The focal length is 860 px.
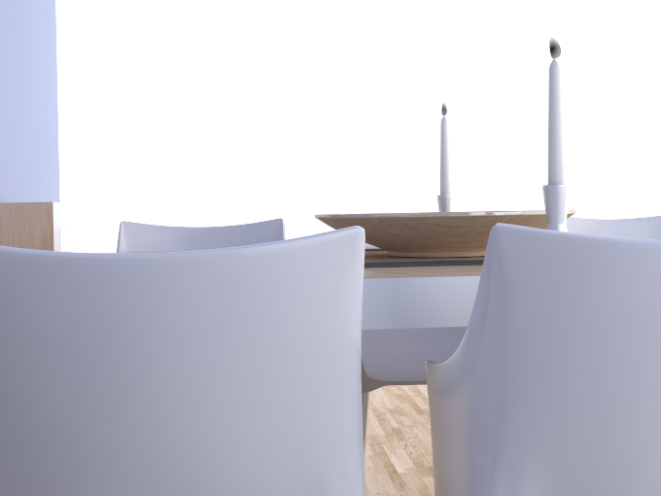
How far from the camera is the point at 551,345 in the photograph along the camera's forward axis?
0.91 m

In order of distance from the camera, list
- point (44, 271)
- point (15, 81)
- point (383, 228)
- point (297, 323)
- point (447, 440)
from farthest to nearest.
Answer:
point (15, 81) > point (383, 228) > point (447, 440) > point (297, 323) > point (44, 271)

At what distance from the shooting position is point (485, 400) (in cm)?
96

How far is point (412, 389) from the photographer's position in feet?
12.8

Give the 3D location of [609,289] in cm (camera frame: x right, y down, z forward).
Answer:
(29, 4, 88)

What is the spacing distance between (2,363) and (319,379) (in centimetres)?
31

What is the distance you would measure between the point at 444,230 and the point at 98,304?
759 mm

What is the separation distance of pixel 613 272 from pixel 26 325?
582 millimetres

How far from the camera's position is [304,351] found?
2.89 ft

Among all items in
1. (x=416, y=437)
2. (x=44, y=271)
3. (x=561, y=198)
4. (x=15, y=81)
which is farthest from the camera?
(x=15, y=81)

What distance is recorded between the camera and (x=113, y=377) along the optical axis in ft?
2.74

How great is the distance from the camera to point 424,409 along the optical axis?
350 centimetres

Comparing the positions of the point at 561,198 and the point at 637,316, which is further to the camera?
the point at 561,198

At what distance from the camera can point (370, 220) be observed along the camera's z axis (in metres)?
1.47

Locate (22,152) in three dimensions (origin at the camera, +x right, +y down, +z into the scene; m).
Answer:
(-1.22, -0.38, 3.44)

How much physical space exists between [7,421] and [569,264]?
0.59 meters

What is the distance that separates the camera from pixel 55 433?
86 centimetres

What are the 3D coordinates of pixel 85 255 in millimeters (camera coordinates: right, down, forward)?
(-230, 7, 812)

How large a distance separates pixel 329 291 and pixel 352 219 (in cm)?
62

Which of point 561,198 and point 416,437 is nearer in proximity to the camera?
point 561,198

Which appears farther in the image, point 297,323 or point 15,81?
point 15,81

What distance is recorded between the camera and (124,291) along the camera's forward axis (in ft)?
2.68

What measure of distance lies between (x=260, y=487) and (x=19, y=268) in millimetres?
326
